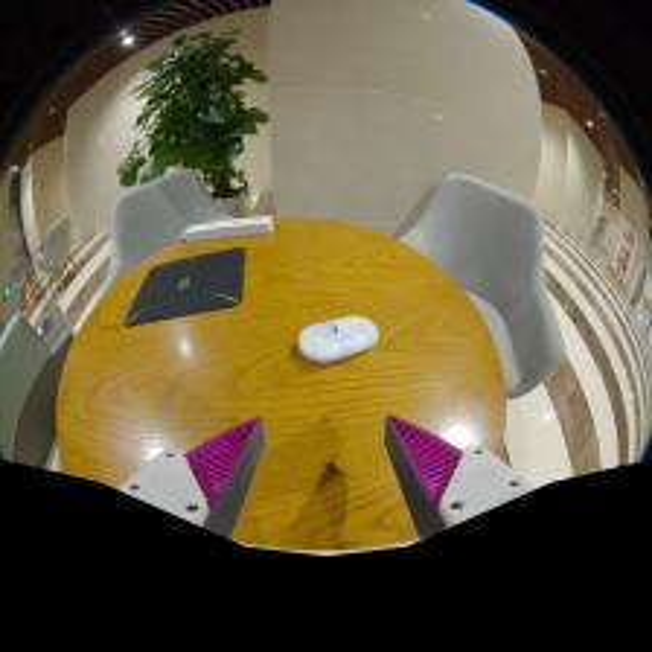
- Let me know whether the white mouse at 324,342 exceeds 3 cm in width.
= Yep.
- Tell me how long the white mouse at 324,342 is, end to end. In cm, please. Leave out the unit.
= 10.3
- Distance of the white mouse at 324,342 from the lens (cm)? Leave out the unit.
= 31.2
